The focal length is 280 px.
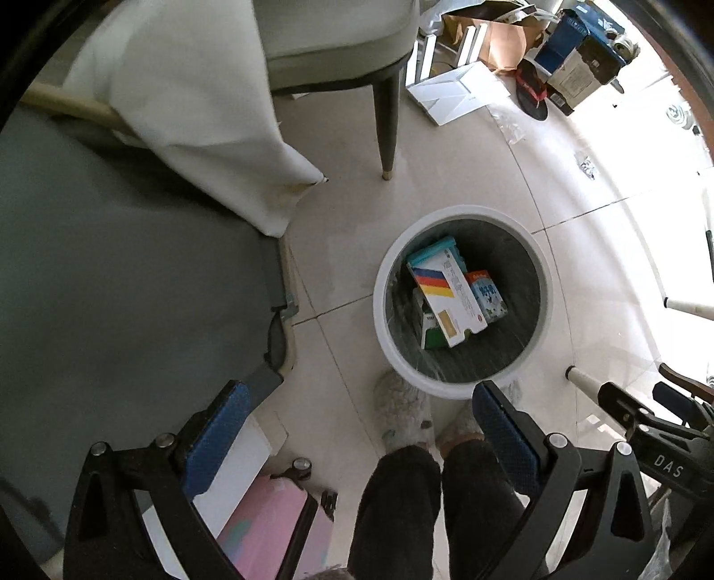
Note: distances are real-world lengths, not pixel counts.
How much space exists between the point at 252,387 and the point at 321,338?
21.8 cm

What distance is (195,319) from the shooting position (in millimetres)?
306

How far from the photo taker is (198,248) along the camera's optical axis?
0.31 m

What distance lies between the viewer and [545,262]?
0.30 meters

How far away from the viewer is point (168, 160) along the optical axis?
0.21 m

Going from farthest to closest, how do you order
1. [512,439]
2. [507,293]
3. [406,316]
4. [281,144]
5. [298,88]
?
[406,316], [507,293], [281,144], [298,88], [512,439]

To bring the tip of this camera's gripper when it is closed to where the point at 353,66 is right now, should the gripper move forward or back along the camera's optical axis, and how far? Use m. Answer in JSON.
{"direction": "forward", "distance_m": 0.029}

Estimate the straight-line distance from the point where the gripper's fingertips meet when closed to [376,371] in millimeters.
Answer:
496

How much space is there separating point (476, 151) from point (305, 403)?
73.9 centimetres

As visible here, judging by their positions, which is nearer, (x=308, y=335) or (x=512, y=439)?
(x=512, y=439)

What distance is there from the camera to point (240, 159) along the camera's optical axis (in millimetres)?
252

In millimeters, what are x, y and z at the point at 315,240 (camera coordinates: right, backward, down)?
(-92, -590, -133)

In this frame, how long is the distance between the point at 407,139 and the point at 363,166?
124 mm

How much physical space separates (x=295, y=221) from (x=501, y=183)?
19.30 inches

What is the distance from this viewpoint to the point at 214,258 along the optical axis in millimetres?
350

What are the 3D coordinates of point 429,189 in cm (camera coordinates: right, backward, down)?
(15.8, -55.4, -24.5)

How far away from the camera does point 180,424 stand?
9.88 inches

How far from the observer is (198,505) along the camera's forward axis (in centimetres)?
29.0

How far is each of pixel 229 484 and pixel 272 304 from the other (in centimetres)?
37.7

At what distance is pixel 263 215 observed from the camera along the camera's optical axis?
0.45 m

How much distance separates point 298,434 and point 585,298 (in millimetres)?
842

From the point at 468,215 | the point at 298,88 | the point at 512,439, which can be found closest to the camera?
the point at 512,439

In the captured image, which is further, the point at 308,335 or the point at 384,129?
the point at 308,335

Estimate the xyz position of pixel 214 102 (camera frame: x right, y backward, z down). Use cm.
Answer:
(-11.7, -15.7, -16.3)

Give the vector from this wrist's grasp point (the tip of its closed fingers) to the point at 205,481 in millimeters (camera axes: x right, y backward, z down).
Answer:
(-50, 65, 25)

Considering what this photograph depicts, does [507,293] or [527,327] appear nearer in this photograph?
[527,327]

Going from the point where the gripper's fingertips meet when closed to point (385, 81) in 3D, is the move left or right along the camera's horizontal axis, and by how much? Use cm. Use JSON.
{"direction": "right", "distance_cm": 2.8}
